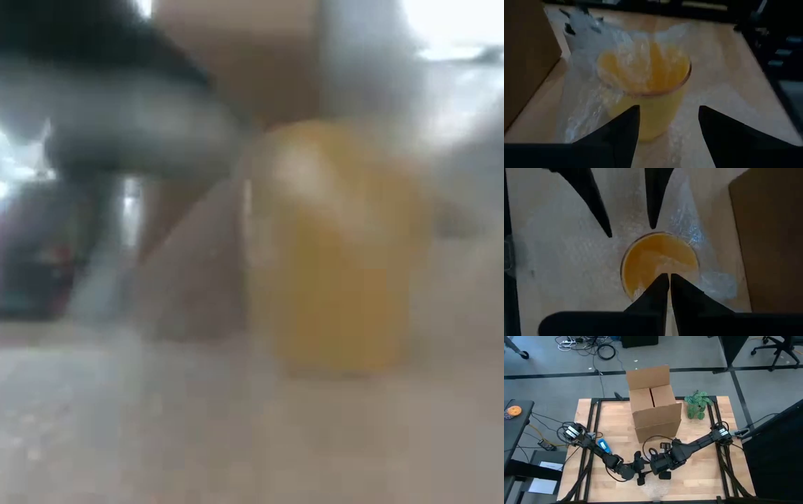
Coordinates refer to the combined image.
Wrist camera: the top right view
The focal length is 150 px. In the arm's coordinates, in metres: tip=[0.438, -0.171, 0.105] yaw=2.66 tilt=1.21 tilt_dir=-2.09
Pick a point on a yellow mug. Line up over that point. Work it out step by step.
Yellow mug: at (646, 95)
Going straight down, the gripper lands at: (654, 166)
Offset right in the image ≈ -0.016 m
Offset up in the image ≈ 0.007 m
Image right, in the arm's axes = (cos(yaw), sin(yaw)) = (cos(2.66), sin(2.66)) = (-0.886, 0.463)
Image up, in the arm's axes = (-sin(yaw), cos(yaw)) = (-0.463, -0.886)
Move = offset right × image right + offset up × image up = -0.016 × (-0.886, 0.463) + 0.007 × (-0.463, -0.886) = (0.011, -0.014) m
New position = tip + move = (0.438, -0.171) + (0.011, -0.014) = (0.449, -0.185) m
Distance to move = √(0.011² + (-0.014)²) = 0.018 m
Lined up to begin with (within 0.02 m)? 0.018 < 0.02, so yes
